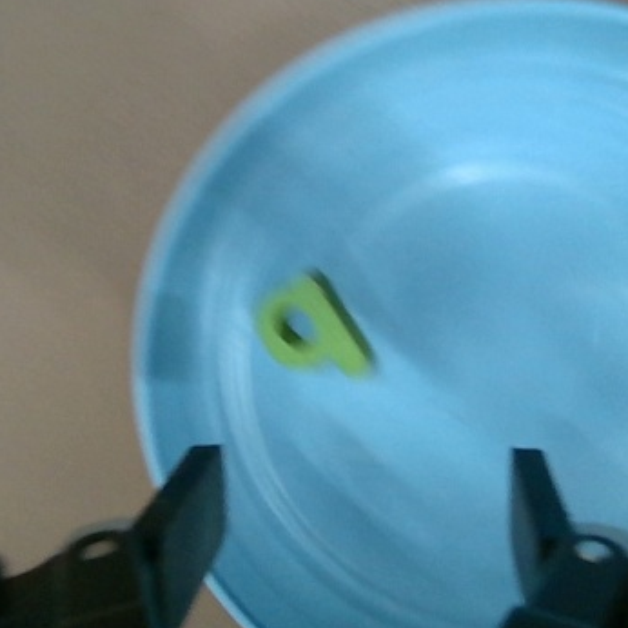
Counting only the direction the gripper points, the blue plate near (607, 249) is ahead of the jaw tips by 0.029 m.
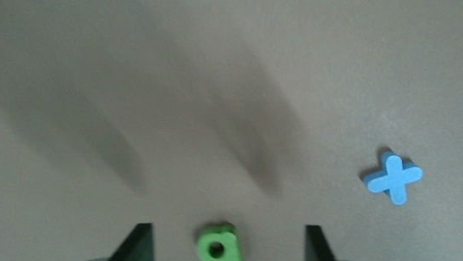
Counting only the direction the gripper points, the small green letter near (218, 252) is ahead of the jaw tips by 0.034 m.
